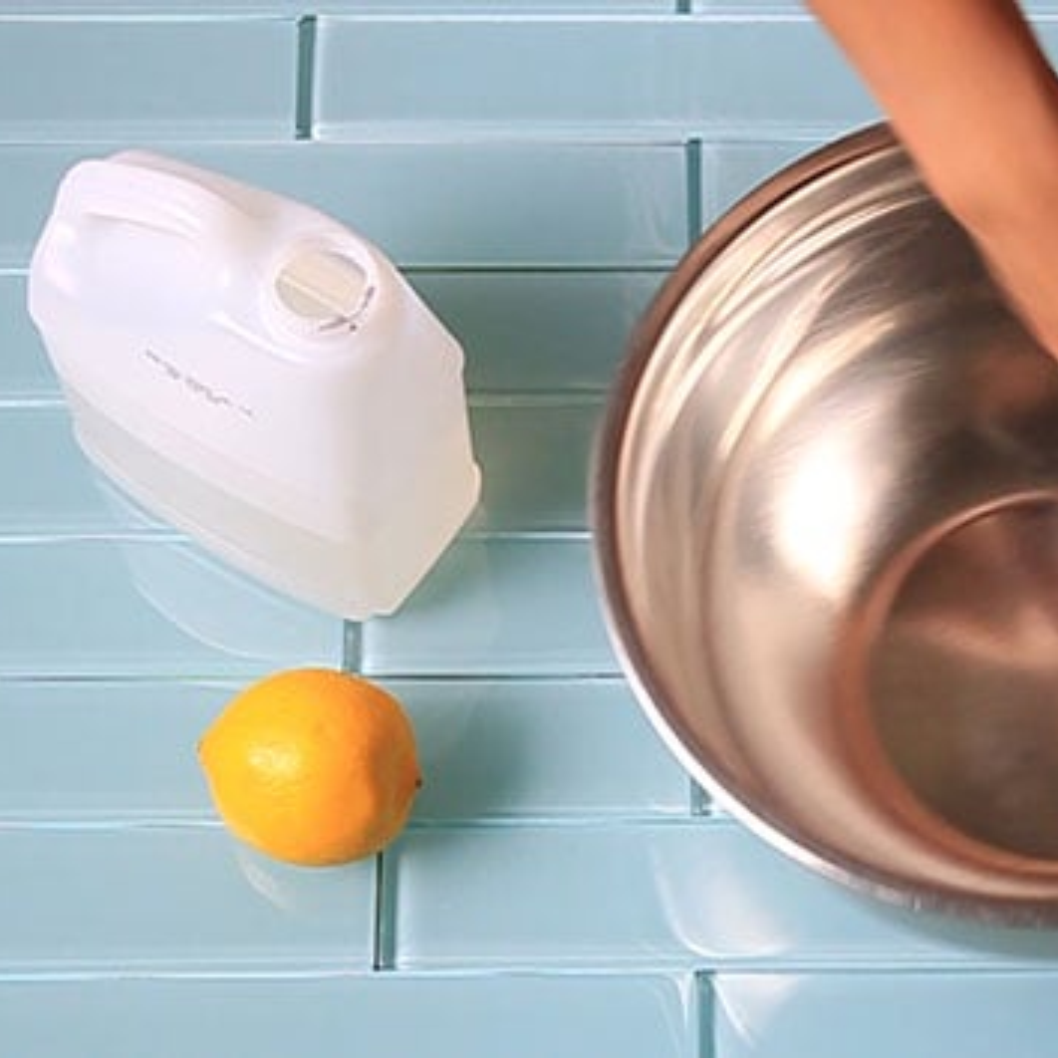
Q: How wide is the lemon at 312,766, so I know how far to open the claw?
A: Approx. 7 centimeters.
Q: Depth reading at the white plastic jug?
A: Approx. 148 centimeters.
